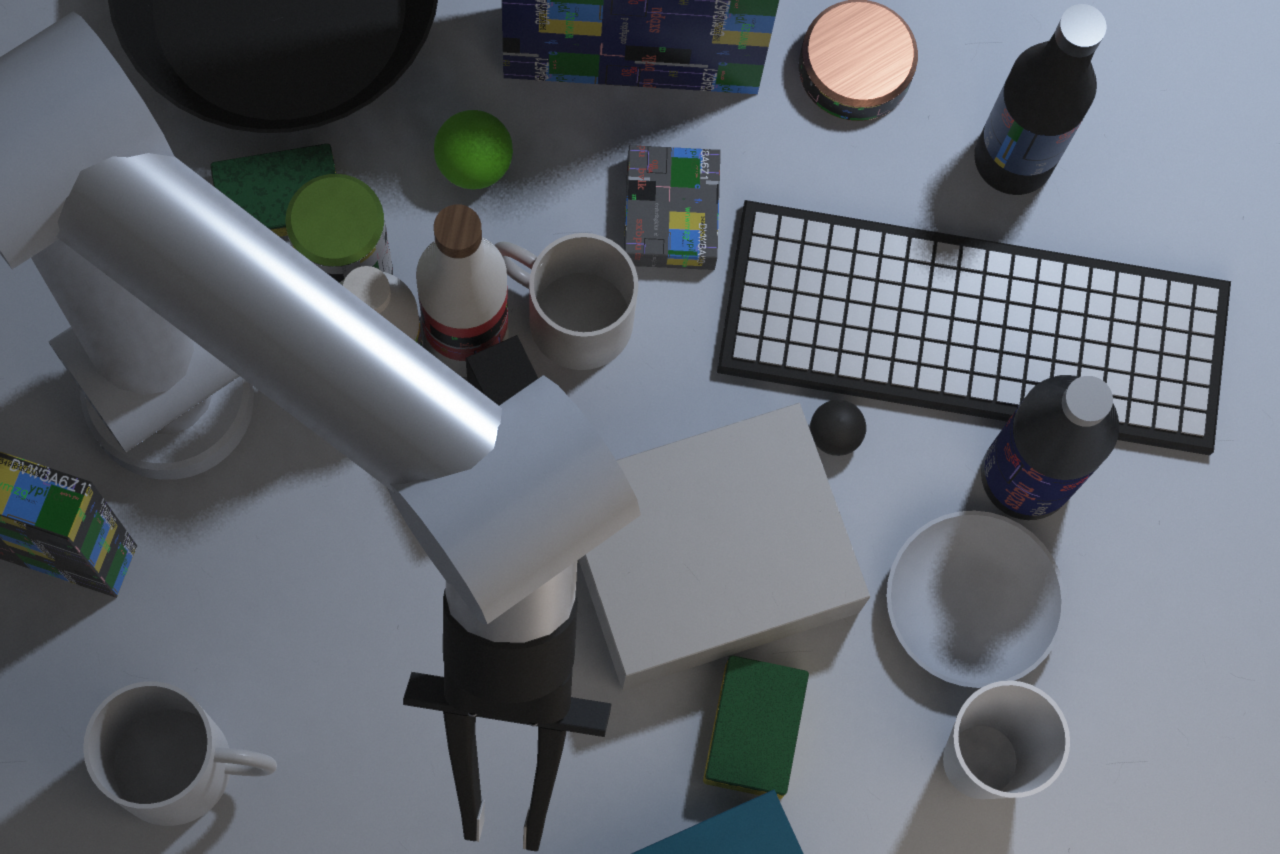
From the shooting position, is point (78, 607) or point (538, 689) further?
point (78, 607)

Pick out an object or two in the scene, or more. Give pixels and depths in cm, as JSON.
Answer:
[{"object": "bottle", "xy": [1050, 446], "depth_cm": 158.1}, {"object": "mug", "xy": [163, 754], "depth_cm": 165.2}]

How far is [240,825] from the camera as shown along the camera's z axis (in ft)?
5.399

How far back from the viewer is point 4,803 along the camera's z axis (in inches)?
64.66

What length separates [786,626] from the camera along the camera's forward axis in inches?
64.88

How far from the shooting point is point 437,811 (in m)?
1.654

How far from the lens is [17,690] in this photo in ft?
5.455

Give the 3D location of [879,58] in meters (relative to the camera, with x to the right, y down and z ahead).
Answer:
(0.175, -0.269, 1.776)

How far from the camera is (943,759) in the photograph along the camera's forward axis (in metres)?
1.675

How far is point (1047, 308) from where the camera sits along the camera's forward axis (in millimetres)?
1753

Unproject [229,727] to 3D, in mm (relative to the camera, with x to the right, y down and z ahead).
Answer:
(-280, 205, 1663)

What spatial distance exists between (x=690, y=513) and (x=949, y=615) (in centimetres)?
20.1

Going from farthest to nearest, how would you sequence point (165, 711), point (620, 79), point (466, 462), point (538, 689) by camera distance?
point (620, 79), point (165, 711), point (538, 689), point (466, 462)

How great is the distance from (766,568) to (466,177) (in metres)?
0.354

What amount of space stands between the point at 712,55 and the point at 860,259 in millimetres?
181

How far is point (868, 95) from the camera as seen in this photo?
5.800ft

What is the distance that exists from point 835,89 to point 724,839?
55.1 centimetres
